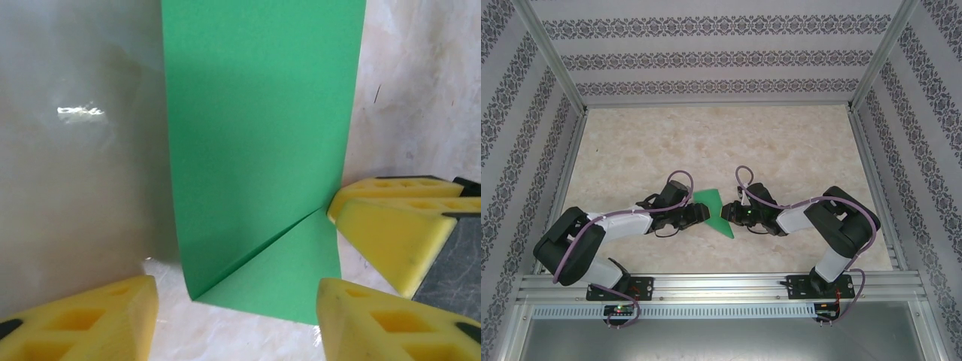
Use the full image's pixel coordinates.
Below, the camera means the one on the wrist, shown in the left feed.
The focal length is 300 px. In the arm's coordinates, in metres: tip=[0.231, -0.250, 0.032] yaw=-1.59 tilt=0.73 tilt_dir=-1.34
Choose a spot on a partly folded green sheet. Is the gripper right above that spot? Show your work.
Partly folded green sheet: pixel (255, 135)
Spot straight below the gripper: (203, 265)
Gap right in the picture ≈ 0.025 m
Gap up in the picture ≈ 0.045 m
Picture right, in the arm's axes = (cos(yaw), sin(yaw)) = (cos(-1.59), sin(-1.59)) = (-0.019, -1.000)
Picture up, in the arm's axes = (-sin(yaw), cos(yaw)) = (1.000, -0.019)
Move = gap right * picture right + gap up * picture up = 0.025 * (-0.019, -1.000) + 0.045 * (1.000, -0.019) = (0.045, -0.026) m
New position = tip + move = (0.231, -0.250) + (0.045, -0.026) = (0.276, -0.276) m
Length of the move = sqrt(0.045^2 + (-0.026)^2) = 0.052 m
Lined up (within 0.02 m)? 0.052 >= 0.02, so no
